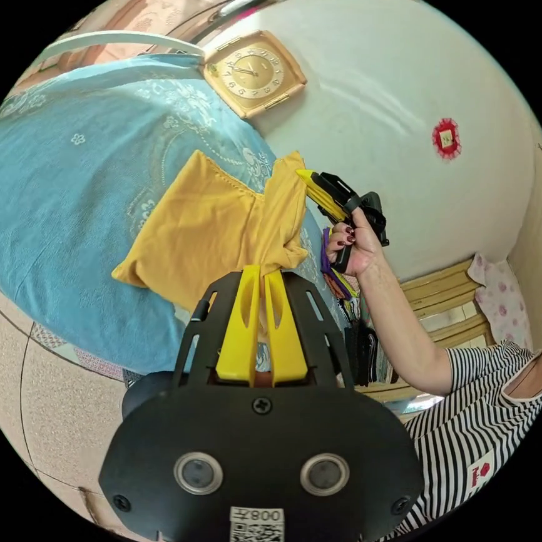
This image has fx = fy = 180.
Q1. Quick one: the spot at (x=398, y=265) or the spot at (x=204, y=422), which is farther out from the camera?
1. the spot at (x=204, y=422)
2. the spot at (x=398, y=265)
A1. 2

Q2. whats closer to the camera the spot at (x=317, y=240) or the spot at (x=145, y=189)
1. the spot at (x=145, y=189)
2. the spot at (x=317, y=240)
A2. 1

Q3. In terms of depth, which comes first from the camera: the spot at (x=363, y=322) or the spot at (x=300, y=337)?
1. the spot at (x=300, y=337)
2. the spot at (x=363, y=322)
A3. 1

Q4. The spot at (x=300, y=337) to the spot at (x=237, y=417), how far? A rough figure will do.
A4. 4 centimetres

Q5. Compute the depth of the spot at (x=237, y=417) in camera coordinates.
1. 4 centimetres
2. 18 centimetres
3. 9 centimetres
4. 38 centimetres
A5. 1

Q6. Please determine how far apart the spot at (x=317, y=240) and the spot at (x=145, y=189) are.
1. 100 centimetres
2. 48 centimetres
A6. 1

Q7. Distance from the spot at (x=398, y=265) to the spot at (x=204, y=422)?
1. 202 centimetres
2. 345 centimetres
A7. 1

